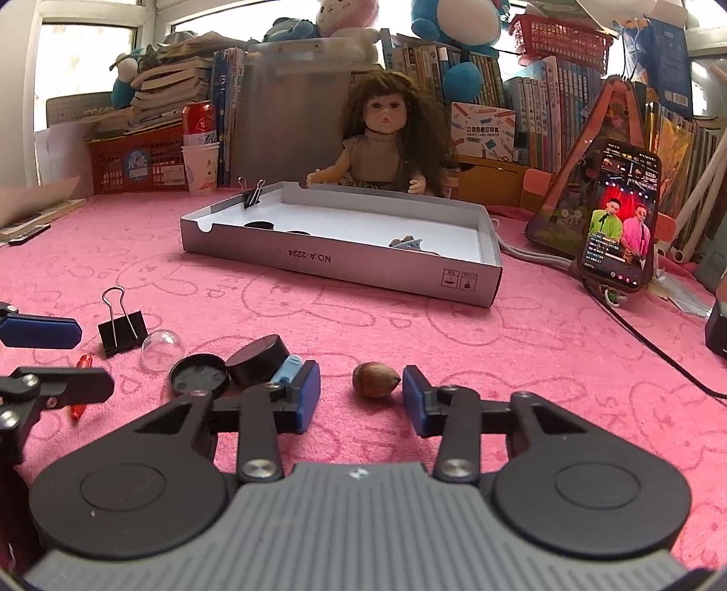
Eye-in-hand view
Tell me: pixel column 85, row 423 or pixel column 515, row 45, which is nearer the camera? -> pixel column 85, row 423
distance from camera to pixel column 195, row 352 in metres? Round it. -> 0.19 m
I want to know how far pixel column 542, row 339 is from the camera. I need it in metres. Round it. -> 0.22 m
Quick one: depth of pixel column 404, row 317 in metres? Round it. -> 0.24 m
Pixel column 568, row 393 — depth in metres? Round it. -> 0.17 m
